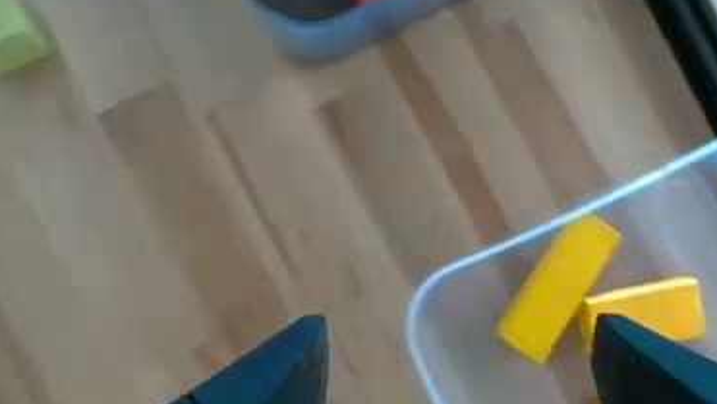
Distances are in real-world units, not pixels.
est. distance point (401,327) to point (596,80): 7 inches
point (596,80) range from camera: 13 inches
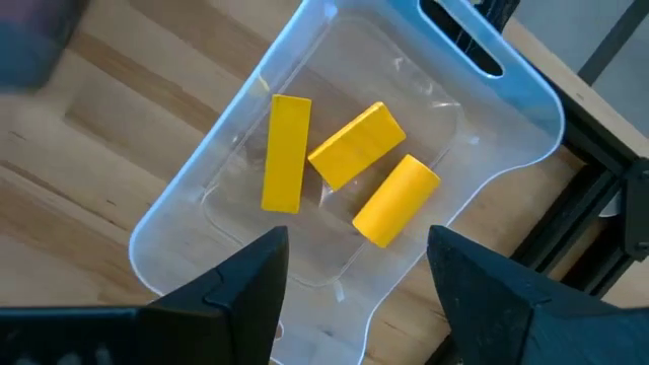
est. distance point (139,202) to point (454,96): 9 inches
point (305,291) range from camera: 10 inches
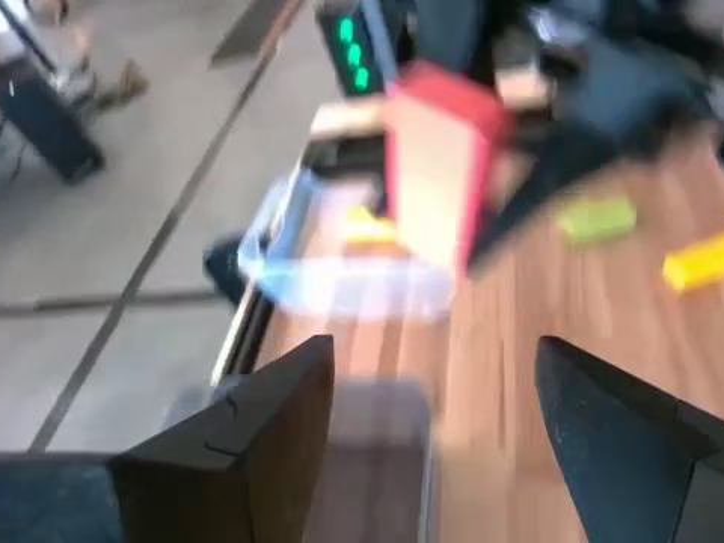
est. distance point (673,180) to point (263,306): 17 inches
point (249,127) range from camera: 113 inches
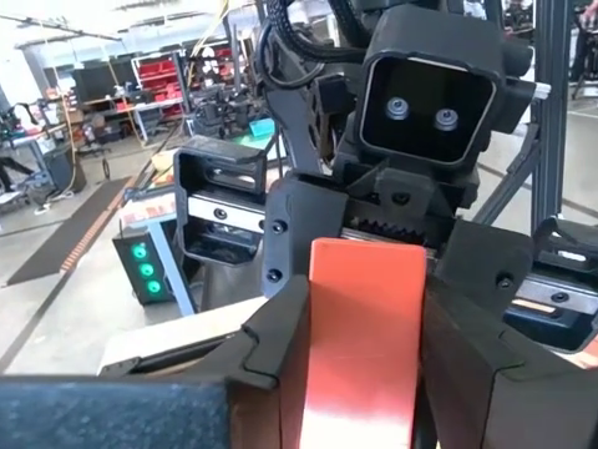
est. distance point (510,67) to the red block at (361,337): 4 inches
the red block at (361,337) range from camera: 4 inches
